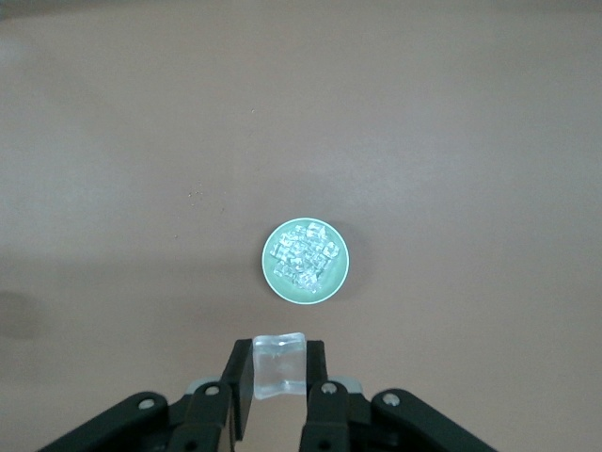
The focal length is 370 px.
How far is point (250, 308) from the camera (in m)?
0.624
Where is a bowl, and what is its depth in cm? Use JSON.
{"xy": [305, 262], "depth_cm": 59.2}
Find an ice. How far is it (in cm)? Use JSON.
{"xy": [278, 365], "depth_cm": 14.9}
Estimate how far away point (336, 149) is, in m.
0.607
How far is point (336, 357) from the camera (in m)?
0.623
